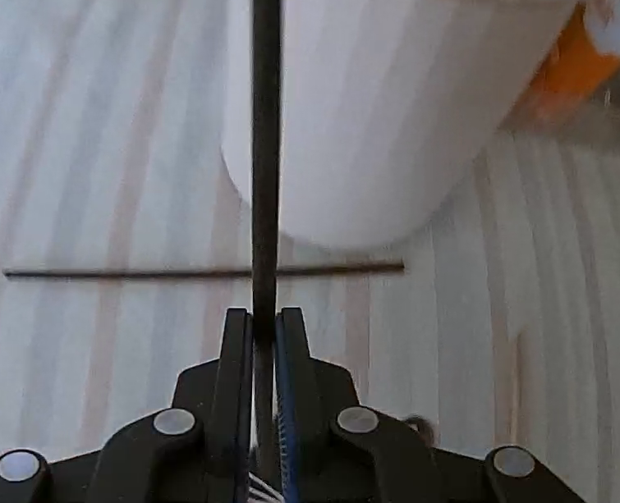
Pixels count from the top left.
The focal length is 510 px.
Find a dark brown chopstick and give the pixel. (207,272)
Find a white holder cup and give the pixel. (388,93)
Find the depth of the point at (553,262). 34.0 cm
Quick one: depth of the point at (537,115)? 36.2 cm
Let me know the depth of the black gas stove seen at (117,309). not visible
